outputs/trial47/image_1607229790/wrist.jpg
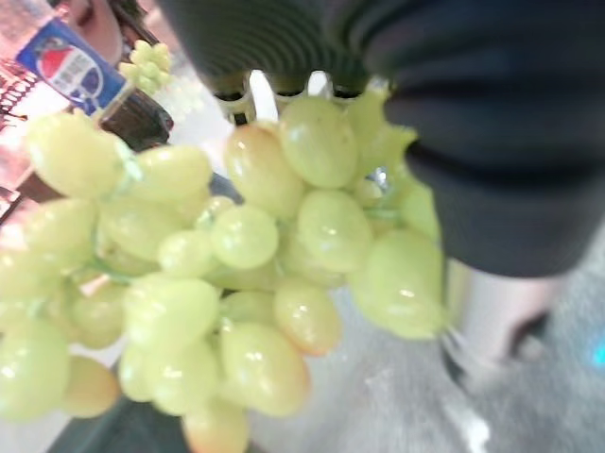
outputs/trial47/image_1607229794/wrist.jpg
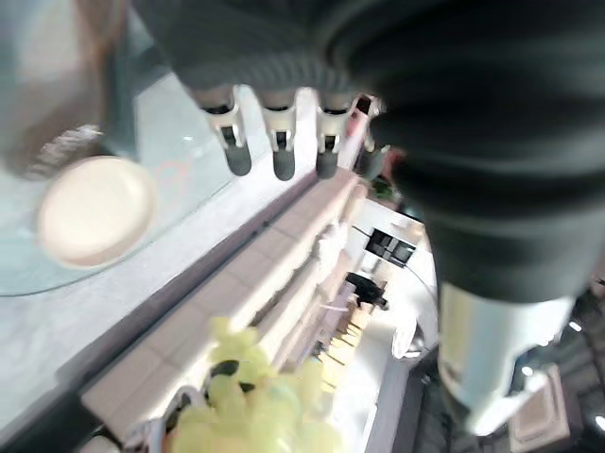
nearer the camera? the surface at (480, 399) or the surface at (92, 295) the surface at (480, 399)
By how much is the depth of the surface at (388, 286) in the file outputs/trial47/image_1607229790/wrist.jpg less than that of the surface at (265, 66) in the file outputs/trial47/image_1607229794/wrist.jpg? 3.6 cm
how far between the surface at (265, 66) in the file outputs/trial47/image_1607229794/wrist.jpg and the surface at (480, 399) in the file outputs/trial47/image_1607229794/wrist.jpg ~17.3 cm
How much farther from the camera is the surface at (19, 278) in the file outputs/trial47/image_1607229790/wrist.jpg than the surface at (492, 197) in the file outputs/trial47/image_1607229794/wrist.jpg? 2.7 cm
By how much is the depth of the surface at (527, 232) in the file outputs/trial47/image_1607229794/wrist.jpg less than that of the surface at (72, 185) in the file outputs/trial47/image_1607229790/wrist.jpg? 2.8 cm
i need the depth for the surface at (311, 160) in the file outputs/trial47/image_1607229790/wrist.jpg ~9.6 cm
